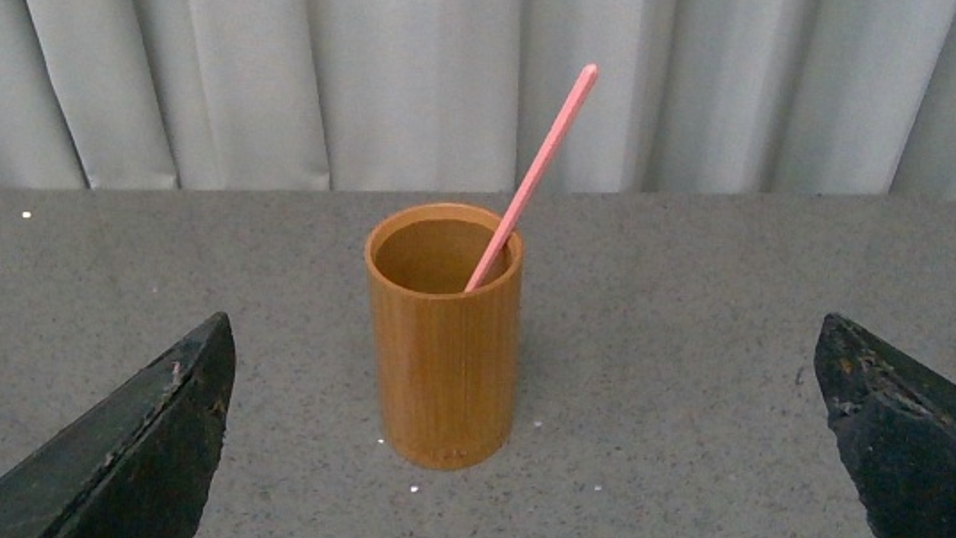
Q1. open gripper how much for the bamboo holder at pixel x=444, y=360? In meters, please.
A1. About 0.075 m.

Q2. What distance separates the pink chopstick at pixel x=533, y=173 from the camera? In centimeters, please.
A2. About 37.1 cm.

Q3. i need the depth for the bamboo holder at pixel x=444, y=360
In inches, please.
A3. About 14.0 in.

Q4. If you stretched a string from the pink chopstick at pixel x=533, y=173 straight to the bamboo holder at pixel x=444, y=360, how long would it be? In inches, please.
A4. About 4.2 in.

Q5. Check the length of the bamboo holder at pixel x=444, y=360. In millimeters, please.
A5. About 150 mm.

